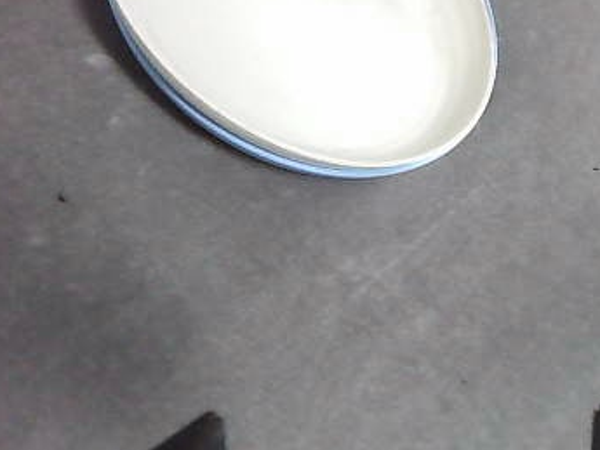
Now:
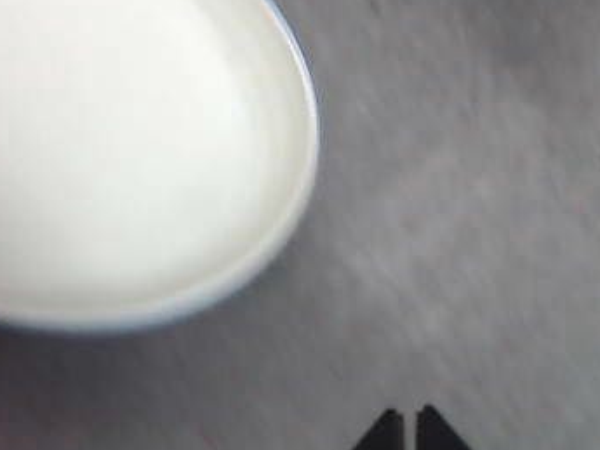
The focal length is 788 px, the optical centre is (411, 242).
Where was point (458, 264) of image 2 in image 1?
[451, 270]
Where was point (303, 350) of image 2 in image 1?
[296, 352]
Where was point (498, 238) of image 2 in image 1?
[491, 245]
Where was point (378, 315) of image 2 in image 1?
[370, 319]
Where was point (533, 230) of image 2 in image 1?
[525, 237]
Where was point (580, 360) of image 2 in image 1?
[569, 367]
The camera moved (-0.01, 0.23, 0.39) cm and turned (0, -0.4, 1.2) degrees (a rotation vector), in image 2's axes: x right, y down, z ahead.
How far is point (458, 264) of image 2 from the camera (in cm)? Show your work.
Same point in image 1: (451, 270)
Lens distortion: small
With the camera's turn undone = (451, 270) rotated by (0, 0.4, -1.2) degrees = (457, 269)
Shift in y = 269 - 264 = 5 px, too small to triangulate
Estimated depth ~ 39.3 cm
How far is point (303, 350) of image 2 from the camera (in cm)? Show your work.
Same point in image 1: (296, 352)
Lens distortion: small
With the camera's turn undone = (296, 352) rotated by (0, 0.4, -1.2) degrees = (304, 354)
Shift in y = 354 - 350 = 4 px, too small to triangulate
Estimated depth ~ 34.3 cm
